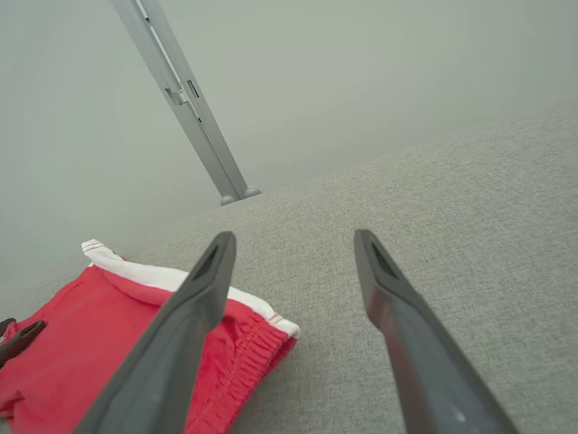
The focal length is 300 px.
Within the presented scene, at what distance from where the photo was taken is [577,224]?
0.642ft

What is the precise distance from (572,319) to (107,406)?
0.674 feet

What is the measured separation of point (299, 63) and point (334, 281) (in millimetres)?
485

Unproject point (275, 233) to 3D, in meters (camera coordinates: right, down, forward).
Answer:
(-0.013, 0.016, 0.301)

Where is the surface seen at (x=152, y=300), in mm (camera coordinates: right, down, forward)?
(-117, 72, 256)

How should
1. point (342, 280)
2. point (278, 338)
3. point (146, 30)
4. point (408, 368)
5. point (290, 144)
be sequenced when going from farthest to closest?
1. point (290, 144)
2. point (146, 30)
3. point (342, 280)
4. point (278, 338)
5. point (408, 368)

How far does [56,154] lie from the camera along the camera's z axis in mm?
681

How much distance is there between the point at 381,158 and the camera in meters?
0.374

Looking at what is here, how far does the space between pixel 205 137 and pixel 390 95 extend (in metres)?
0.395

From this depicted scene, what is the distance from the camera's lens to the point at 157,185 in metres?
0.726

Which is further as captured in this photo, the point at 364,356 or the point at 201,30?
the point at 201,30

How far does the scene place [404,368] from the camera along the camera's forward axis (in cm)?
6.8

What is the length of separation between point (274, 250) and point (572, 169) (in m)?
0.253

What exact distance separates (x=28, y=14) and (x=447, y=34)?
0.766m

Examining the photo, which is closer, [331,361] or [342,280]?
[331,361]

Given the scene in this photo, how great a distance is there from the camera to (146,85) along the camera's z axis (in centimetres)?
59.2

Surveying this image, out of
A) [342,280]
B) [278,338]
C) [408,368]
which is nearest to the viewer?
[408,368]

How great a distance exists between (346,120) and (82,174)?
633mm

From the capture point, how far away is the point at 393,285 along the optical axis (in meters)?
0.082

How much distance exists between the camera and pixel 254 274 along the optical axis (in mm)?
259

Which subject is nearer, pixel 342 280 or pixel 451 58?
pixel 342 280

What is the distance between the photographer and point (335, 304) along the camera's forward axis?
0.207m

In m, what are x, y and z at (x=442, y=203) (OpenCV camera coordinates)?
(0.129, -0.011, 0.254)
